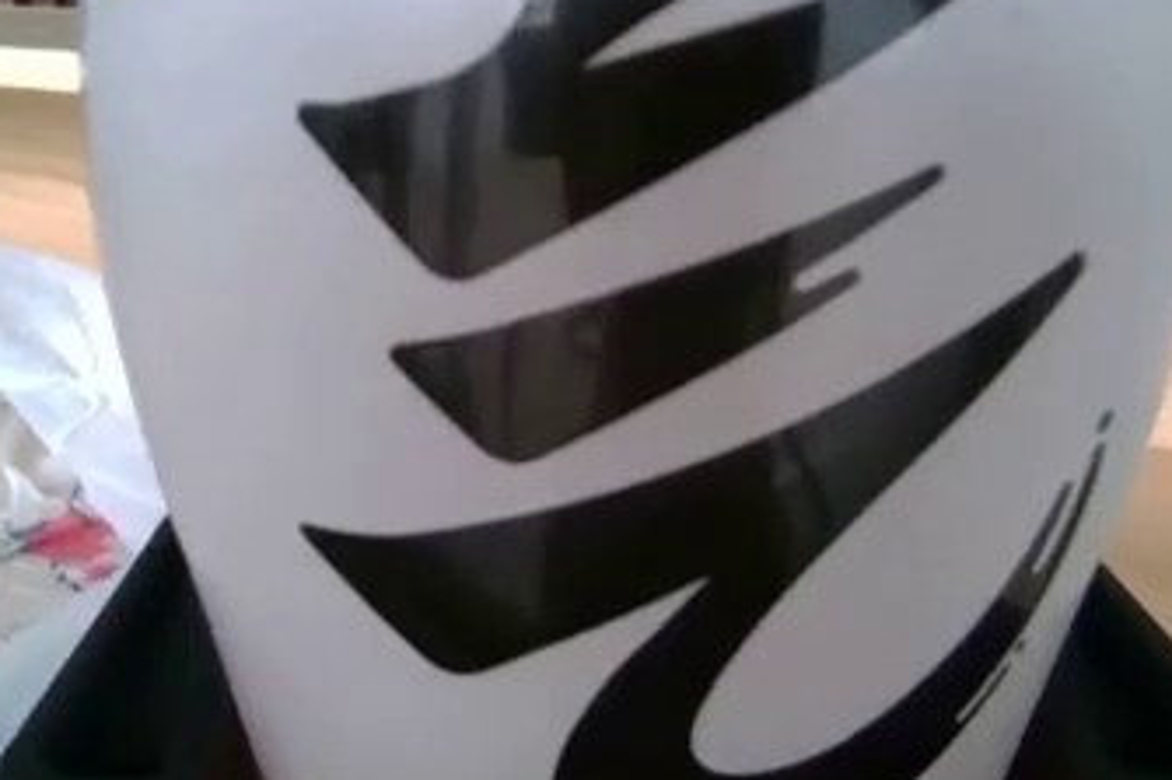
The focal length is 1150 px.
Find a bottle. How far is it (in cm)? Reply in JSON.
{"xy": [645, 512], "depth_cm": 6.0}
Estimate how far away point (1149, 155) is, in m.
0.057
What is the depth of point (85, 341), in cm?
52.5
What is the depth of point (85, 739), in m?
0.083
